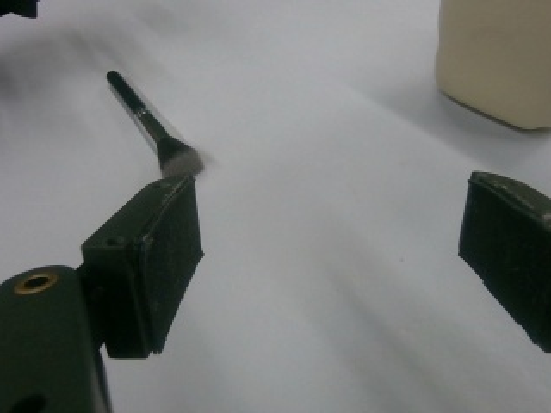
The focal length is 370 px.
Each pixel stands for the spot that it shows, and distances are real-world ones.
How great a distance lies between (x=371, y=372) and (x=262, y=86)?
0.206 m

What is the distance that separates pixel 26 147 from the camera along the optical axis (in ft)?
0.972

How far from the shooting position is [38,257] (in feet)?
0.733

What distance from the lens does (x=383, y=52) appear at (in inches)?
10.56

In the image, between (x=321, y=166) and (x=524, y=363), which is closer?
(x=524, y=363)

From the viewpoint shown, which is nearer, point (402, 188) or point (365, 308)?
point (365, 308)

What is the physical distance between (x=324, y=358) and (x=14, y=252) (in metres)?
0.194

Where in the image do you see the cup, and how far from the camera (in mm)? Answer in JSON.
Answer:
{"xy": [534, 52], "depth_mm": 160}

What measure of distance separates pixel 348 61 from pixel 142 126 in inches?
6.09

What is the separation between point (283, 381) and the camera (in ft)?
0.489

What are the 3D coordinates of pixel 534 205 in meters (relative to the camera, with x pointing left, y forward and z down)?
(-0.057, 0.077, 0.000)

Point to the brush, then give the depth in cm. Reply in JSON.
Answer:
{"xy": [148, 123], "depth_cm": 25.8}

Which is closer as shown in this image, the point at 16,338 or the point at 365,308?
the point at 16,338

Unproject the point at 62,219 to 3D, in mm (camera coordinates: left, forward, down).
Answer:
(130, 238, 8)

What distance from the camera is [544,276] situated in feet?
0.233

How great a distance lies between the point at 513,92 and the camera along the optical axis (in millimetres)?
181

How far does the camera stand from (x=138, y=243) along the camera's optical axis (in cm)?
7.4

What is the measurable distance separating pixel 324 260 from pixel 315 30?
0.215 m

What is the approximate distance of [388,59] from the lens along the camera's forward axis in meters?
0.262
